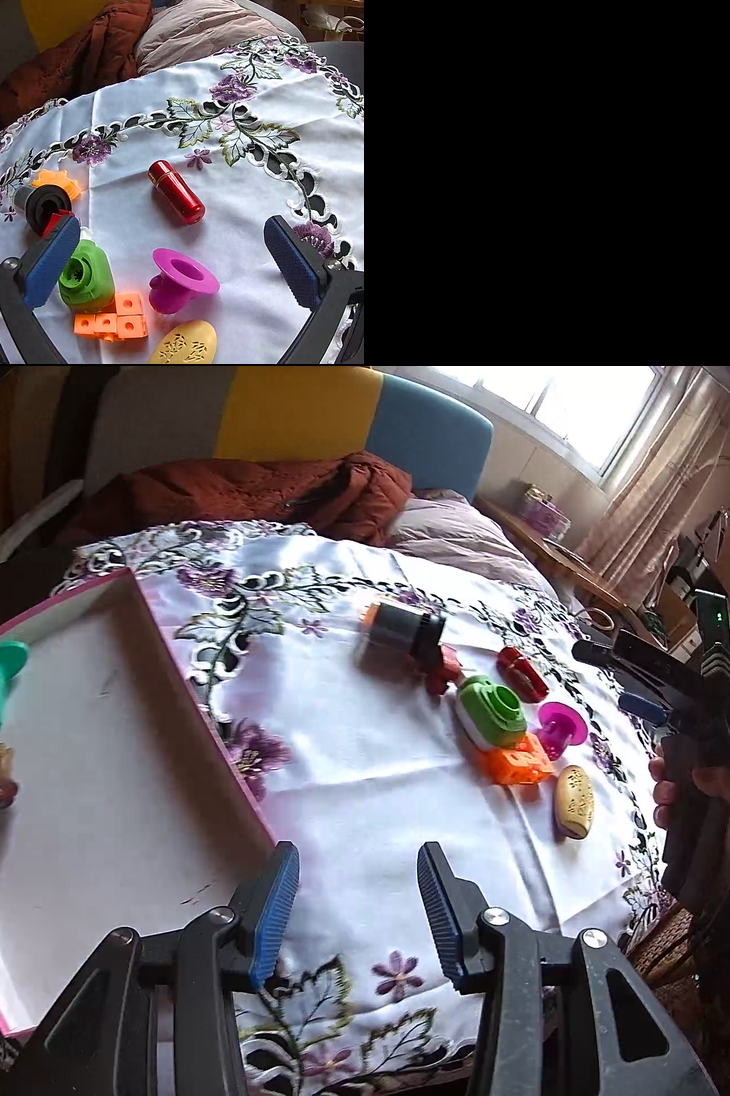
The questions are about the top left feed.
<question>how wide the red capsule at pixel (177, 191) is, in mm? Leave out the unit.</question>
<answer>23</answer>
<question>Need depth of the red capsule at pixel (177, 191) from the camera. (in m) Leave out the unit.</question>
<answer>0.20</answer>
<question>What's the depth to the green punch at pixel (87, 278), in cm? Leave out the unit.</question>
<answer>15</answer>
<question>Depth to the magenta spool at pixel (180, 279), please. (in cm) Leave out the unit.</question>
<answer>13</answer>
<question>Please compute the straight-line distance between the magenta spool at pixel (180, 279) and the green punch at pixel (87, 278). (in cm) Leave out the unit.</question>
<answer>8</answer>
